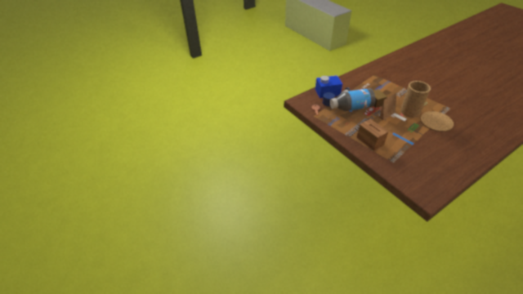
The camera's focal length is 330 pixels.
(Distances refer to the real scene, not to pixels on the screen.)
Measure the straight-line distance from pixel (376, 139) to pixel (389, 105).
16.8 centimeters
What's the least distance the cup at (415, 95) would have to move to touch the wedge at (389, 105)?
1.7 centimeters
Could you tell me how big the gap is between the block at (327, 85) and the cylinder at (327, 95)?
1.4 centimeters
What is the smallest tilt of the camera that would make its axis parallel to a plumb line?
46°
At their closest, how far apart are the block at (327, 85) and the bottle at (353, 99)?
4.2 centimeters
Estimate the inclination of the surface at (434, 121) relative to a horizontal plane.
0°
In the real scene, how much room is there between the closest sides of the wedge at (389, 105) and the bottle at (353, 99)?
3.4 centimeters
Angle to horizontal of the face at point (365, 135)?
89°
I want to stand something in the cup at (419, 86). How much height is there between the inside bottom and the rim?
9.0 centimeters
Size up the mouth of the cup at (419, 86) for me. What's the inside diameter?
5.3 centimeters
